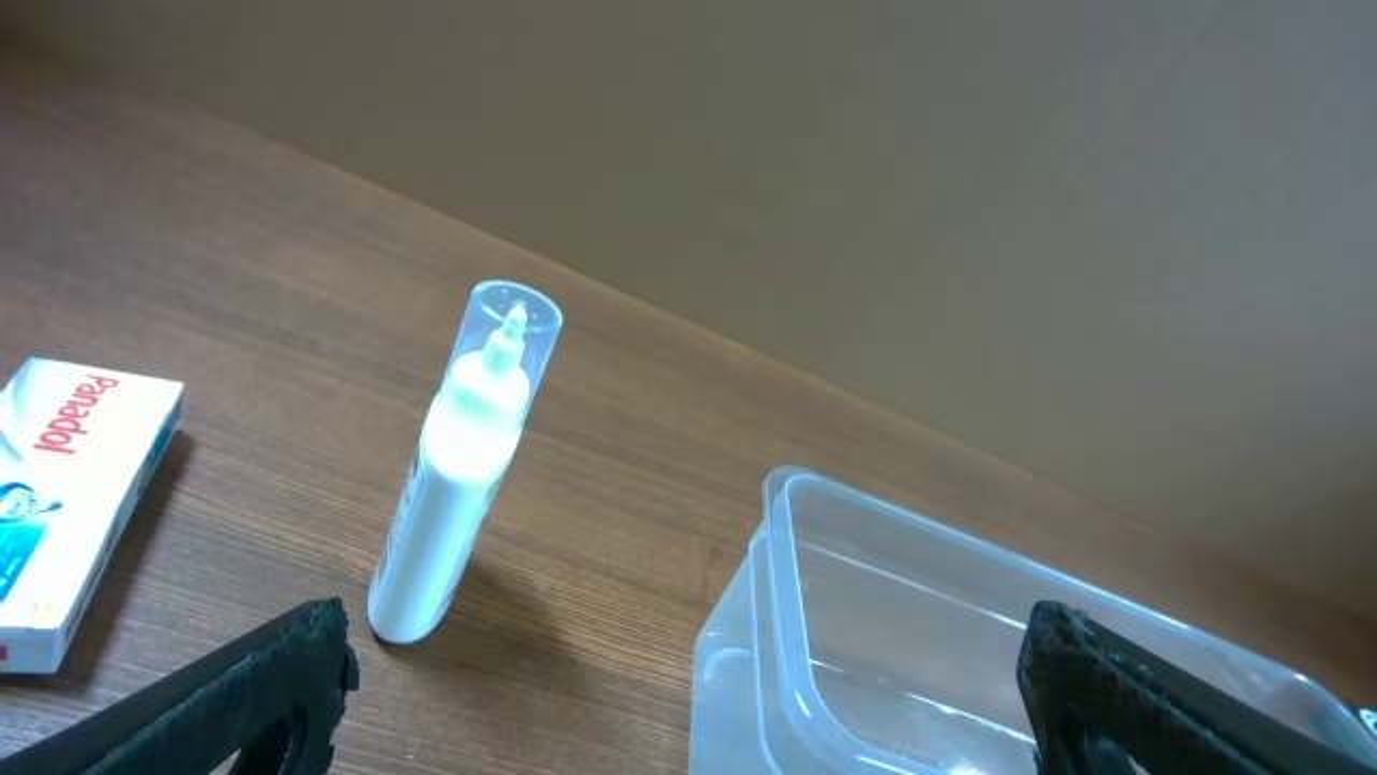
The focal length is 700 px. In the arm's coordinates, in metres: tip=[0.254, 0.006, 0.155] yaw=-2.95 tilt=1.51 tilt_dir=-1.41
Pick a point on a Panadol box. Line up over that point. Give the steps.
Panadol box: at (78, 506)
Spot straight below the gripper: below the picture
Offset right in the picture ≈ -0.148 m
Offset up in the picture ≈ 0.106 m
Picture right, in the arm's axes = (cos(yaw), sin(yaw)) = (cos(-2.95), sin(-2.95)) = (-0.982, -0.190)
Picture up, in the arm's axes = (-sin(yaw), cos(yaw)) = (0.190, -0.982)
Move = offset right × picture right + offset up × picture up = -0.148 × (-0.982, -0.190) + 0.106 × (0.190, -0.982) = (0.165, -0.076) m
New position = tip + move = (0.254, 0.006) + (0.165, -0.076) = (0.419, -0.070) m
Length of the move = √(0.165² + (-0.076)²) = 0.182 m
Lined up before the move (within 0.02 m)? 0.182 ≥ 0.02, so no
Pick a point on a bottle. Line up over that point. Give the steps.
Bottle: at (465, 466)
Spot straight below the gripper: below the picture
Offset right in the picture ≈ -0.040 m
Offset up in the picture ≈ 0.109 m
Picture right, in the arm's axes = (cos(yaw), sin(yaw)) = (cos(-2.95), sin(-2.95)) = (-0.982, -0.190)
Picture up, in the arm's axes = (-sin(yaw), cos(yaw)) = (0.190, -0.982)
Move = offset right × picture right + offset up × picture up = -0.040 × (-0.982, -0.190) + 0.109 × (0.190, -0.982) = (0.060, -0.099) m
New position = tip + move = (0.254, 0.006) + (0.060, -0.099) = (0.314, -0.093) m
Length of the move = √(0.060² + (-0.099)²) = 0.116 m
Lined up before the move (within 0.02 m)? 0.116 ≥ 0.02, so no
